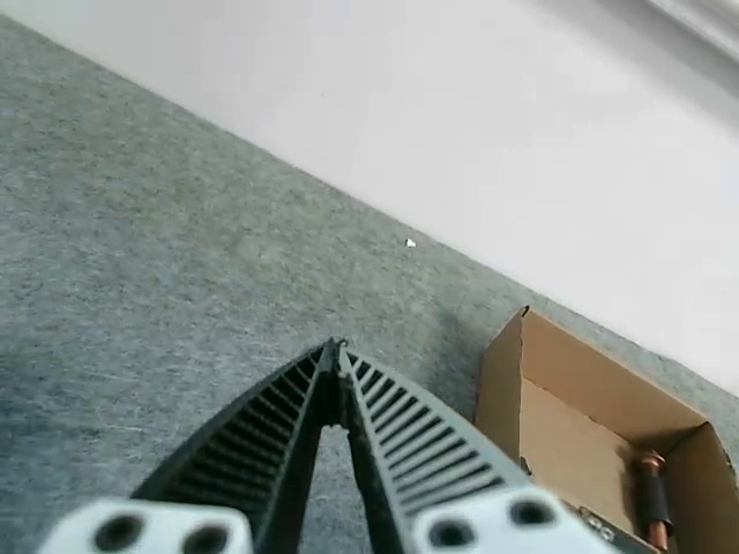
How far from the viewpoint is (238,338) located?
28.2 cm

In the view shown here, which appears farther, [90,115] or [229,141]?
[229,141]

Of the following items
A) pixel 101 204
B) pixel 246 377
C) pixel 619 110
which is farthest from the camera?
pixel 619 110

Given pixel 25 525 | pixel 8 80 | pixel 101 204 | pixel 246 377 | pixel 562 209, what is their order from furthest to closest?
pixel 562 209
pixel 8 80
pixel 101 204
pixel 246 377
pixel 25 525

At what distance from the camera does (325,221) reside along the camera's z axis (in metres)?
0.418

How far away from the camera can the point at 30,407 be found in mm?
205

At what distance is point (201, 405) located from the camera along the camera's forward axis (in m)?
0.241

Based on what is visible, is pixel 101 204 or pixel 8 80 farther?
pixel 8 80

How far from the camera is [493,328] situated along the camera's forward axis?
0.417 metres

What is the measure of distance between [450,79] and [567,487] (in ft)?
0.999

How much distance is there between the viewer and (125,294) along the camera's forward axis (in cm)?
26.9

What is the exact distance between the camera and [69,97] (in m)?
0.380

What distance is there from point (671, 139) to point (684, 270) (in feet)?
0.427

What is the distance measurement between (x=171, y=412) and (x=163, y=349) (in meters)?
0.036

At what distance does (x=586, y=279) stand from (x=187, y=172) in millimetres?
368

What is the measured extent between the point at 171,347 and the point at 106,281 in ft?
0.170

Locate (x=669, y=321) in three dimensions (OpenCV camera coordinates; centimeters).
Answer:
(29.4, 4.3, 51.3)

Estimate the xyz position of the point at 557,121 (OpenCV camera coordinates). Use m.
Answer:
(0.152, -0.126, 0.422)

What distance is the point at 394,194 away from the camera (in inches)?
18.61

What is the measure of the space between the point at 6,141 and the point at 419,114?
290mm

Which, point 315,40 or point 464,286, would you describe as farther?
point 464,286

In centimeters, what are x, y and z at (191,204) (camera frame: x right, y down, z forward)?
(-12.0, -4.9, 35.2)

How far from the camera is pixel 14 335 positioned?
0.738ft
